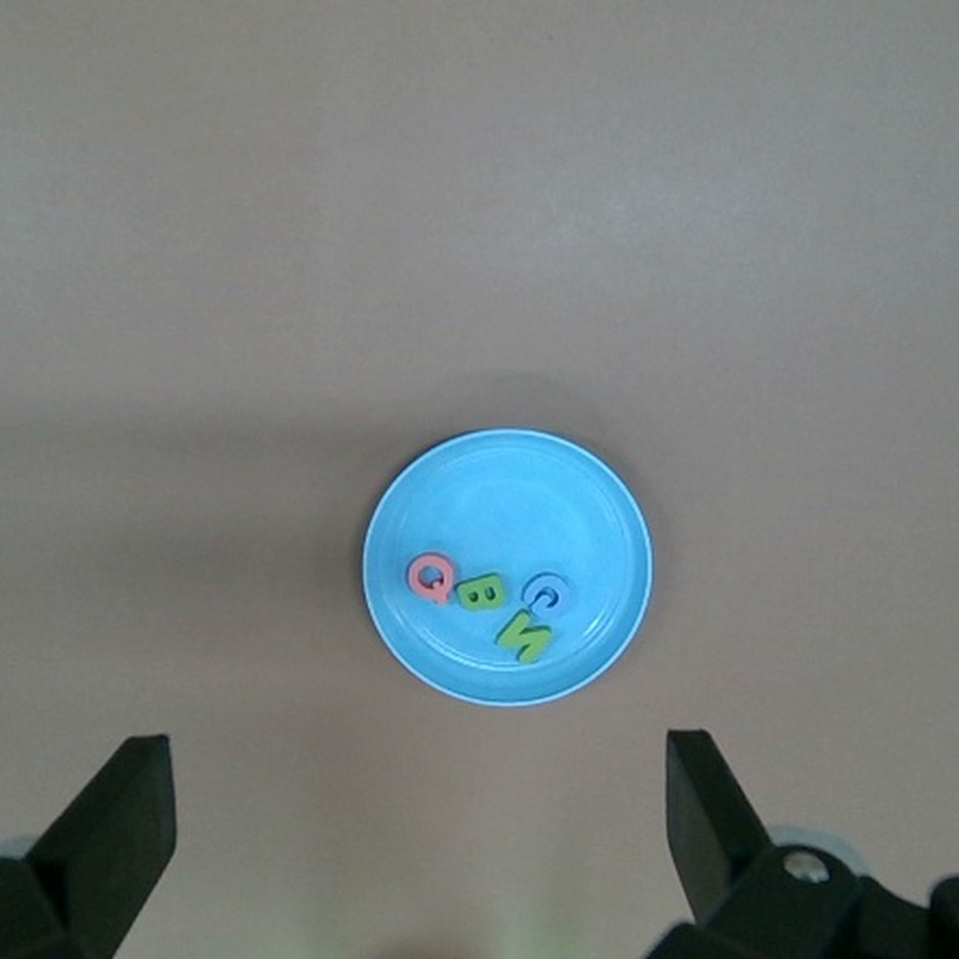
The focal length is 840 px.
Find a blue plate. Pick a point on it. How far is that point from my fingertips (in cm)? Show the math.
Where the fingertips would meet: at (419, 747), depth ≈ 16.4 cm
Blue plate: at (505, 548), depth ≈ 59.2 cm
Ahead = object depth - fingertip depth = 59.2 - 16.4 = 42.8 cm
Right of the fingertips ≈ 3.2 cm
Down from the fingertips ≈ 1.5 cm
Straight-line distance = sqrt(ahead^2 + right^2 + down^2) = sqrt(42.8^2 + 3.2^2 + 1.5^2) = 42.9 cm
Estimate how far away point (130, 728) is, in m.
0.623
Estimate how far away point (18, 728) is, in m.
0.624
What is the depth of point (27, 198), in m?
0.559
